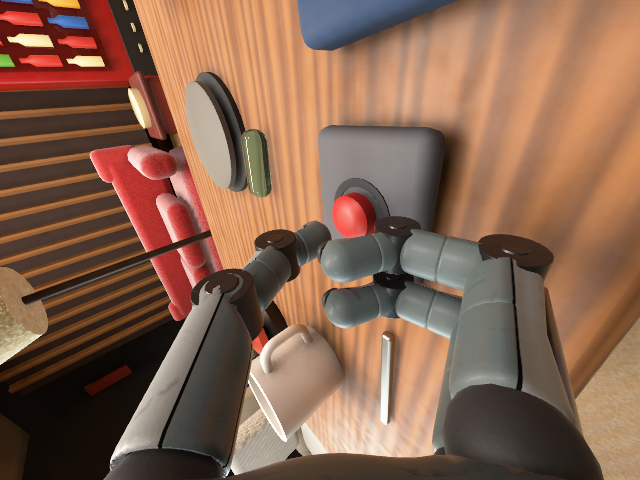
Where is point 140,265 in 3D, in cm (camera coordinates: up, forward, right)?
(-37.2, 363.0, -262.1)

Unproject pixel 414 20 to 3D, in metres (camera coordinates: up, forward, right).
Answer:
(0.095, 0.108, 0.041)

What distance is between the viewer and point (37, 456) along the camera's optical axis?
350.6 cm

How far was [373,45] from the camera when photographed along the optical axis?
12.5 centimetres

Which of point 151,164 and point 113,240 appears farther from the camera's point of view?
point 113,240

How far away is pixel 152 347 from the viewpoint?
4.71 m

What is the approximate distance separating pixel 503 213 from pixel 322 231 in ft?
0.26

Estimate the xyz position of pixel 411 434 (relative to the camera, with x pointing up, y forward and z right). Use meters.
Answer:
(-0.187, 0.239, 0.088)

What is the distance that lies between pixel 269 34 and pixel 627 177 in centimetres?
21.0

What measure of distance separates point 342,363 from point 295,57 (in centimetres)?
30.3

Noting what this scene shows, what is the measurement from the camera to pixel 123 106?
9.479 feet

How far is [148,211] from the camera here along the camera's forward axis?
256.7 centimetres

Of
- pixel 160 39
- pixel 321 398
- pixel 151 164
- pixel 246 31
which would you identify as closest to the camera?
pixel 246 31

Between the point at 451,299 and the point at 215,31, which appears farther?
the point at 215,31

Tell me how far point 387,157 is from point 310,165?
0.09 meters

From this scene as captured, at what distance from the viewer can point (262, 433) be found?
6.174ft

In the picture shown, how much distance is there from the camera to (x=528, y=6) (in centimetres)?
8.2

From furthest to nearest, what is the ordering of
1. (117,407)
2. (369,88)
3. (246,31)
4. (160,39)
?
(117,407)
(160,39)
(246,31)
(369,88)

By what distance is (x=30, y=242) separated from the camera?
2832 millimetres

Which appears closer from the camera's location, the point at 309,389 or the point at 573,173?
the point at 573,173

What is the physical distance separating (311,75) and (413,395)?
0.26 meters

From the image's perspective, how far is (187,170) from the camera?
2081 mm

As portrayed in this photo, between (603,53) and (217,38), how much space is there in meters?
0.28
